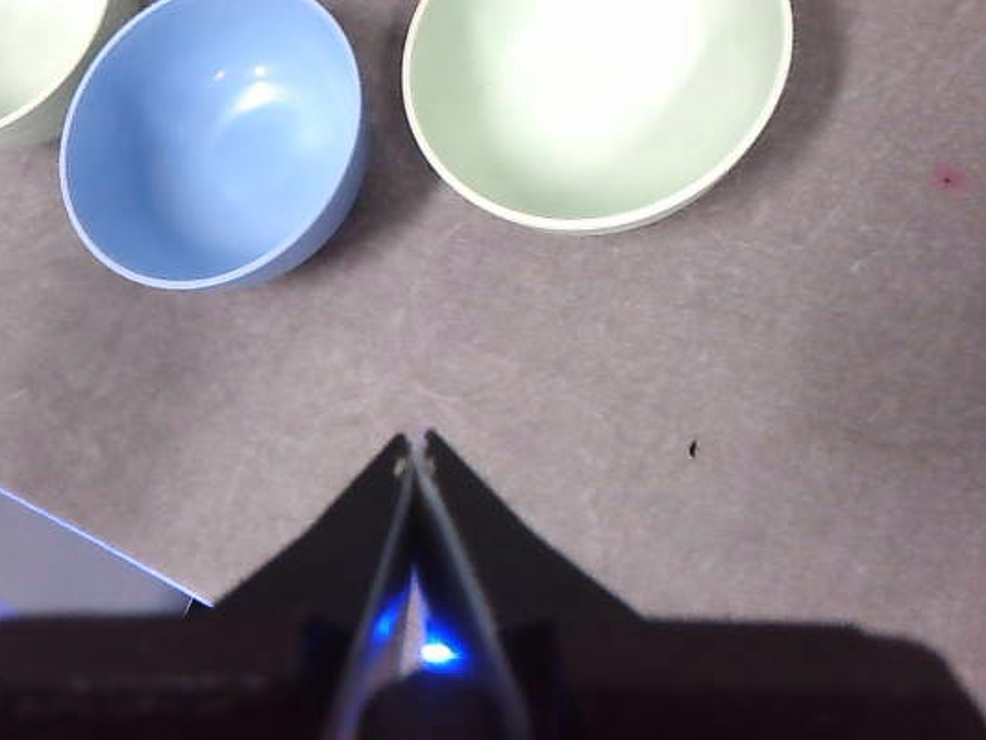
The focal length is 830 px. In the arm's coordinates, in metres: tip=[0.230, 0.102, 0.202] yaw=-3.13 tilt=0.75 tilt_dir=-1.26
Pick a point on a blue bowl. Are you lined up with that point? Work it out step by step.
Blue bowl: at (211, 165)
Where the gripper would land if lowered straight down: (552, 529)
Offset right in the picture ≈ -0.152 m
Offset up in the picture ≈ 0.168 m
Picture right, in the arm's axes = (cos(yaw), sin(yaw)) = (cos(-3.13), sin(-3.13)) = (-1.000, -0.012)
Picture up, in the arm's axes = (-sin(yaw), cos(yaw)) = (0.012, -1.000)
Move = offset right × picture right + offset up × picture up = -0.152 × (-1.000, -0.012) + 0.168 × (0.012, -1.000) = (0.154, -0.166) m
Goal = tip + move = (0.230, 0.102) + (0.154, -0.166) = (0.384, -0.064) m
Distance to move = √(0.154² + (-0.166)²) = 0.226 m
Lined up (within 0.02 m)? 0.226 ≥ 0.02, so no
